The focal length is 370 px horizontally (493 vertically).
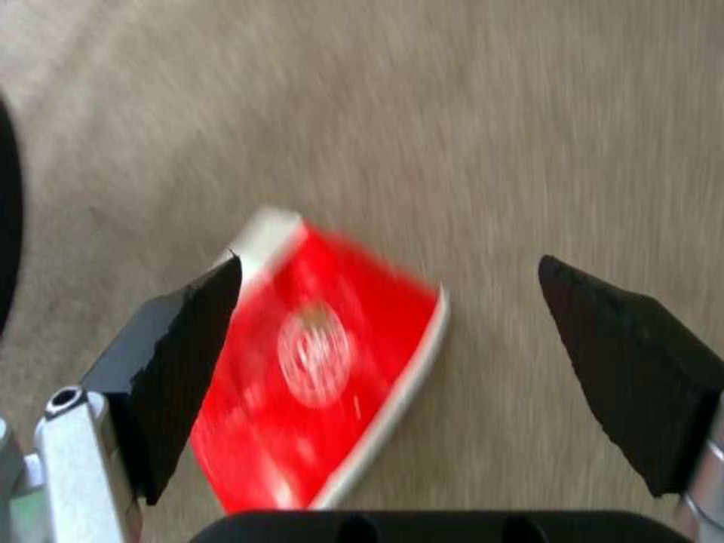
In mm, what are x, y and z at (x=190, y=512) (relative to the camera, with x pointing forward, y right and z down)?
(254, -121, 128)

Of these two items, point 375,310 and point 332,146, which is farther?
point 332,146

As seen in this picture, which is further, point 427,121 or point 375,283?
point 427,121

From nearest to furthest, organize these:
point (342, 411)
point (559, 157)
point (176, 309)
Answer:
point (176, 309)
point (342, 411)
point (559, 157)

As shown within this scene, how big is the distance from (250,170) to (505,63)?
0.223 m

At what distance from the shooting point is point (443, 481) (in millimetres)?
222

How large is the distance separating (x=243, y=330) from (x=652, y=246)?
25.5 centimetres

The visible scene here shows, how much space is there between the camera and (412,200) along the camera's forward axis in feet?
0.907

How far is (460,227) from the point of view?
0.857 ft

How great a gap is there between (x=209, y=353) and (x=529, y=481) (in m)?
0.192

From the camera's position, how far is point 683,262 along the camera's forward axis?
0.221 meters

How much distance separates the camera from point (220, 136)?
0.342 m

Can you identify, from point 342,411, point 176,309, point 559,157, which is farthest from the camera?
point 559,157

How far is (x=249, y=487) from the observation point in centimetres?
18.8

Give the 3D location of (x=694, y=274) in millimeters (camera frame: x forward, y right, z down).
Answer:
(218, 200, 2)

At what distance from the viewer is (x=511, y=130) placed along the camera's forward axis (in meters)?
0.272

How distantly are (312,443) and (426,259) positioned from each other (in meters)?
0.125

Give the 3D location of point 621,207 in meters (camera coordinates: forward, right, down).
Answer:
(0.239, 0.170, -0.031)

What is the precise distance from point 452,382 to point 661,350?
6.48 inches

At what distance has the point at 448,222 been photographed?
0.264 metres

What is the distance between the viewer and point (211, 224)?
316 mm

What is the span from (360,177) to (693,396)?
0.802 feet

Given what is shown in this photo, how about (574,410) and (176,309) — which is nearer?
(176,309)
